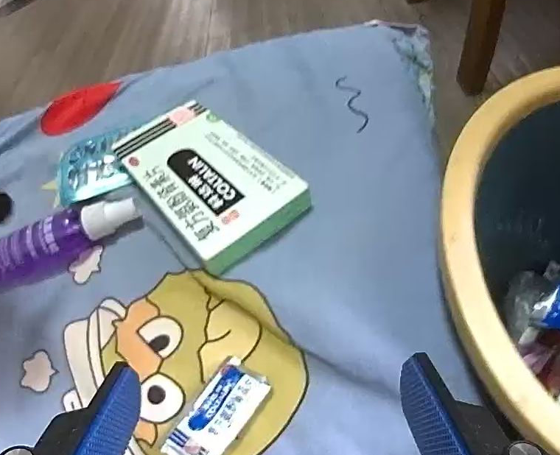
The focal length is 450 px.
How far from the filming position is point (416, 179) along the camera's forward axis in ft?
0.815

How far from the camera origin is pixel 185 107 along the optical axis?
310 mm

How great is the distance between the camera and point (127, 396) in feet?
0.329

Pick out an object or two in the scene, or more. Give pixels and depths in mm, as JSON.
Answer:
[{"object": "trash bin", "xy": [464, 236], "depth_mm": 190}, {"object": "small white-and-blue packet", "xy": [217, 417], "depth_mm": 192}, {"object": "blue cartoon cushion", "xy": [346, 118], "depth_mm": 285}]

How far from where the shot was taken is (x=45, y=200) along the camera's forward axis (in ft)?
1.074

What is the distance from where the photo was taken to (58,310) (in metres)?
0.264

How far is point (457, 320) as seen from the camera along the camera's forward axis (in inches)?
6.92

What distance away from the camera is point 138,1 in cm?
111.6

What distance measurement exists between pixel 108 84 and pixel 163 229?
19.4 cm

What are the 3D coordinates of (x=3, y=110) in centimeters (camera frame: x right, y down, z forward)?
(-70.8, -31.2, 98.4)

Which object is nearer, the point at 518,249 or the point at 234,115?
the point at 234,115

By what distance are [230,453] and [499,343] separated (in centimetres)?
12.8

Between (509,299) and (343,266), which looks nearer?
(343,266)

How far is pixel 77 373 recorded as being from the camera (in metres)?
0.234

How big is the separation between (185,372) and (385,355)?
10.1 centimetres

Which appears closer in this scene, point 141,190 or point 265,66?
point 141,190

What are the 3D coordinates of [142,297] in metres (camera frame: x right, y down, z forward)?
(-0.080, 0.041, 0.255)
